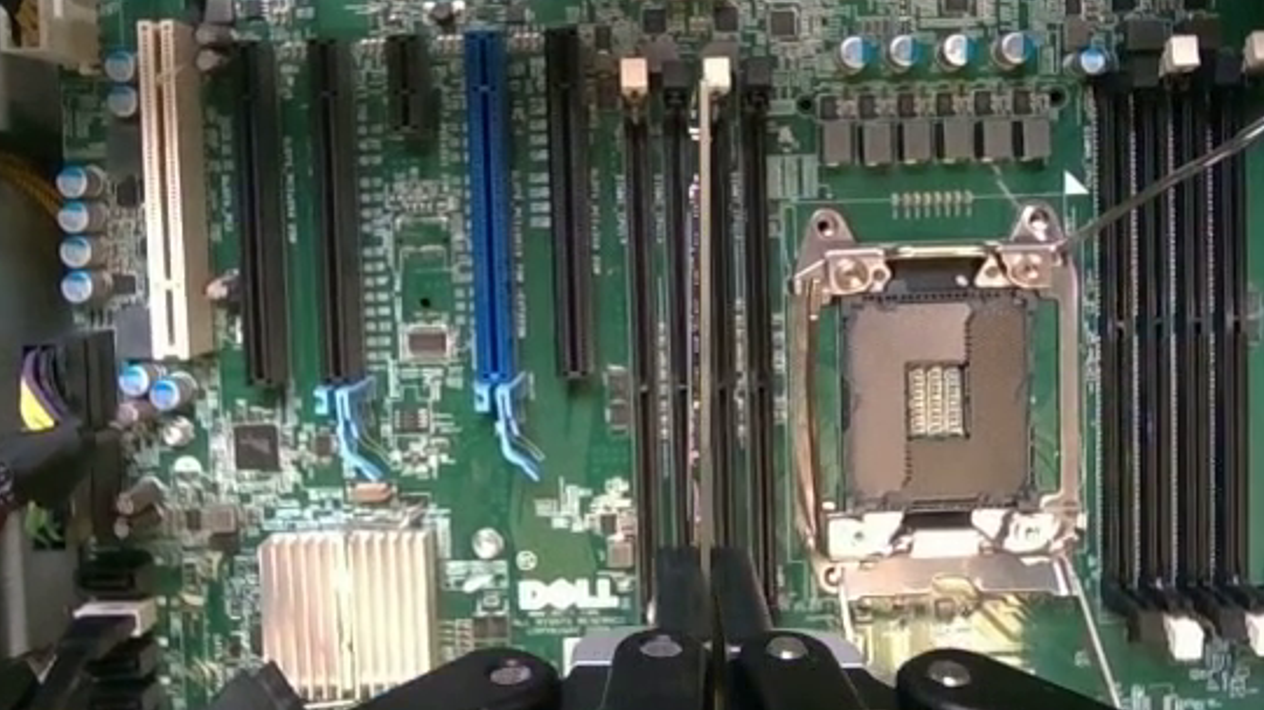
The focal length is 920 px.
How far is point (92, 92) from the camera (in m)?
0.244
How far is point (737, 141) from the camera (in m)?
0.243
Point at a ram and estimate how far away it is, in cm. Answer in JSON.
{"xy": [706, 360], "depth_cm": 24.4}
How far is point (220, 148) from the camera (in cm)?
24.5
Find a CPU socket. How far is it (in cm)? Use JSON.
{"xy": [938, 388], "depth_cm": 24.5}
